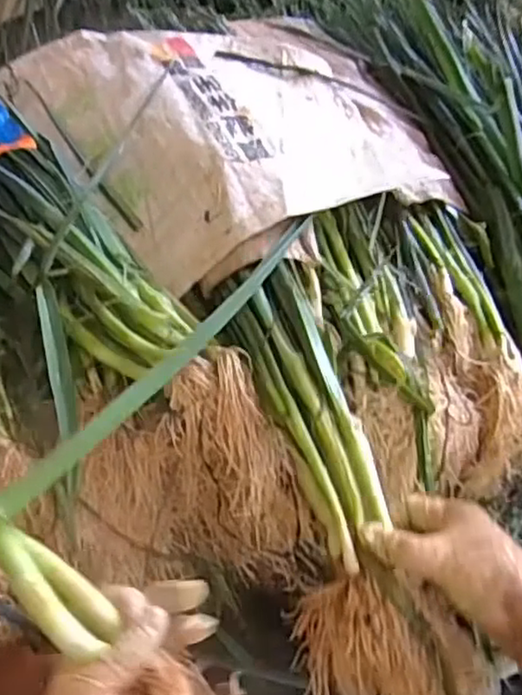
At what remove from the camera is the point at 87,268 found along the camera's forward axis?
0.60 meters

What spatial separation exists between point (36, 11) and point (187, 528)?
1412 millimetres

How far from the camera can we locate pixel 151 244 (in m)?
0.65

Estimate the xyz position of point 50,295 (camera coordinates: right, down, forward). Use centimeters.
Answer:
(-18.8, -4.7, 58.6)

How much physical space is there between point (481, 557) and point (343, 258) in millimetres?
325

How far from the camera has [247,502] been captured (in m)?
0.55

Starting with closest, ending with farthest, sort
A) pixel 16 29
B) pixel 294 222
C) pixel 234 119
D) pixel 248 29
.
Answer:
pixel 294 222 < pixel 234 119 < pixel 248 29 < pixel 16 29

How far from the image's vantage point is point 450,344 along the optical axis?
0.67 m

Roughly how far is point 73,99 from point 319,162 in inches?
13.01

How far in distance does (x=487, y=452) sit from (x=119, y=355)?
360 mm

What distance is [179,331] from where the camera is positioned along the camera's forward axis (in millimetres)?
554

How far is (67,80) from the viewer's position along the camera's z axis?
82.6 cm

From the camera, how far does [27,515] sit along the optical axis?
53.6 cm

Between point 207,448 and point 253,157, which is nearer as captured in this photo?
point 207,448

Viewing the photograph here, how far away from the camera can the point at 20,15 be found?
1.56 meters

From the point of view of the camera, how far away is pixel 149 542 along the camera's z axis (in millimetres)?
564

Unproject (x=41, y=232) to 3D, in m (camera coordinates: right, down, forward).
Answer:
(-0.209, -0.110, 0.626)

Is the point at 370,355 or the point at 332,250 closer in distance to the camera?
the point at 370,355

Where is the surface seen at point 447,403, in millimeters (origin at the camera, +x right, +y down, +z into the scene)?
(169, 51, 607)

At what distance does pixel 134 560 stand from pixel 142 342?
0.608 ft

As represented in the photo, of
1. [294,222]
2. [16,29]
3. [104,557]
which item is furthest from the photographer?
[16,29]

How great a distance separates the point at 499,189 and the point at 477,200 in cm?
2.8

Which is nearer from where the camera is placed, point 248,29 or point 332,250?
point 332,250
